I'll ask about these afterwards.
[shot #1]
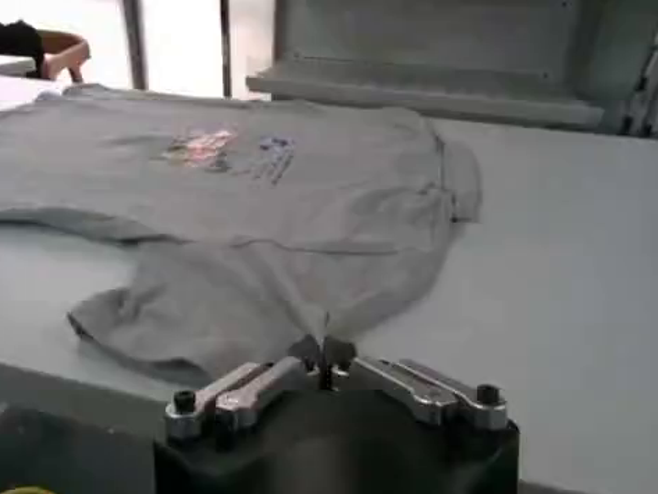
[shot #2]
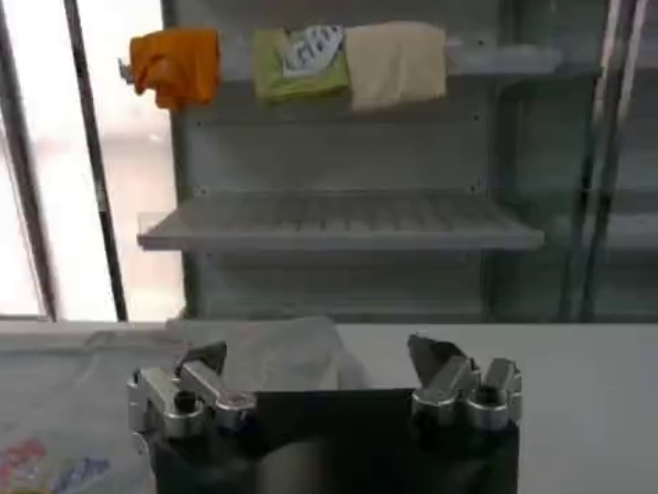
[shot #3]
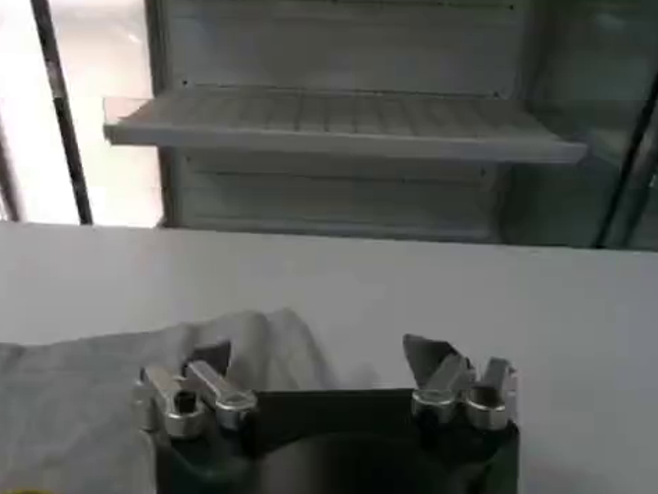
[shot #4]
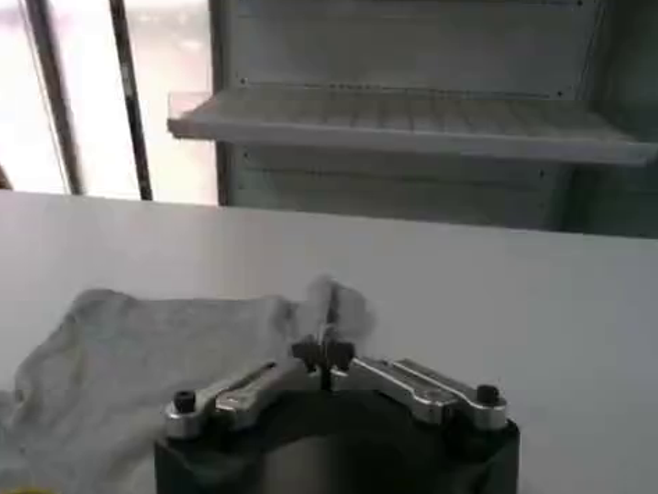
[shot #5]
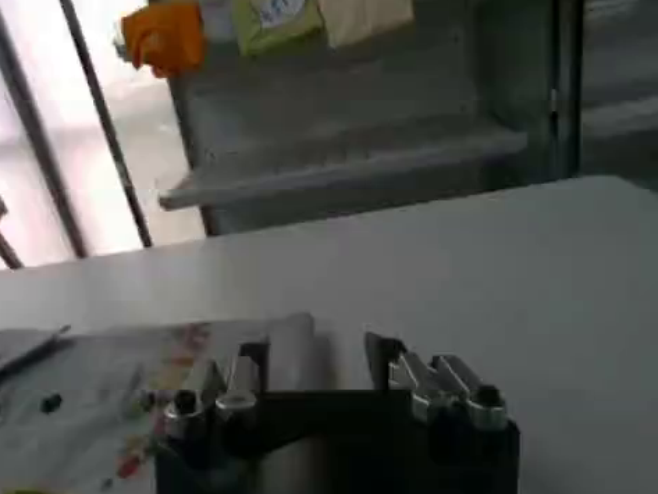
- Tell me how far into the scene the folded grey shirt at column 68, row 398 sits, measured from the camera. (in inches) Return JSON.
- {"value_in": 12.1}
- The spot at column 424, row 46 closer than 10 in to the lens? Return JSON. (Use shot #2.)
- {"value": false}
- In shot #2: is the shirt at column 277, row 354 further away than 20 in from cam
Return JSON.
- {"value": false}
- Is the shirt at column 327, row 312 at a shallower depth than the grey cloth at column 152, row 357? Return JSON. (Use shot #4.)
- {"value": false}
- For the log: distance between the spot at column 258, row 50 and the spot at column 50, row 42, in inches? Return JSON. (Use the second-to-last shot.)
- {"value_in": 32.1}
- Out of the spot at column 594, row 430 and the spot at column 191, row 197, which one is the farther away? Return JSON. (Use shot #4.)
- {"value": "spot at column 191, row 197"}
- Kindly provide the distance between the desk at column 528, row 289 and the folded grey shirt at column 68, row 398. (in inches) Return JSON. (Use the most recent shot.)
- {"value_in": 13.6}
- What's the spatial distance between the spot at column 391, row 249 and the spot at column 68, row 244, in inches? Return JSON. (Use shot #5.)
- {"value_in": 72.6}
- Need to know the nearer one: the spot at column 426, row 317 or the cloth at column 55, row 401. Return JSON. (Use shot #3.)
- {"value": "cloth at column 55, row 401"}
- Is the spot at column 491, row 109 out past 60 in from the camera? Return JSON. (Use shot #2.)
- {"value": false}
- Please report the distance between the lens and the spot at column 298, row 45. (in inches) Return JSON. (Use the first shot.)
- {"value_in": 60.3}
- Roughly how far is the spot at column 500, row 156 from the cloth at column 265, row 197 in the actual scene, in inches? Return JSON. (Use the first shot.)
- {"value_in": 11.8}
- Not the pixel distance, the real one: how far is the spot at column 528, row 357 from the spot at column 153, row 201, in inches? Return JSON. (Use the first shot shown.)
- {"value_in": 11.6}
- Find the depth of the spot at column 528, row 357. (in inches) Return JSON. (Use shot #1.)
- {"value_in": 9.3}
